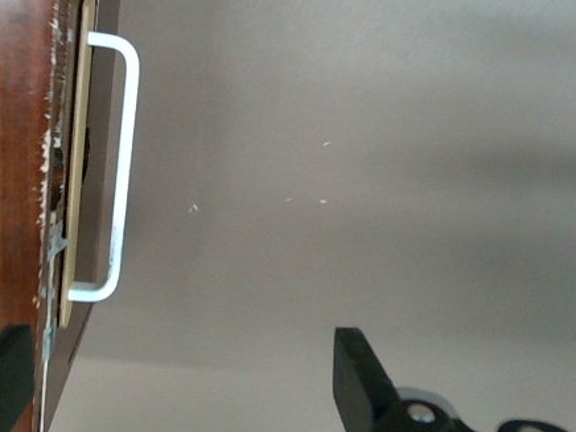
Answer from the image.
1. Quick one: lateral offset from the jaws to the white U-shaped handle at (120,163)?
From here, 4.7 centimeters left.
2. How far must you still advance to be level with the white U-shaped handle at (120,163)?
Approx. 15.0 centimeters.
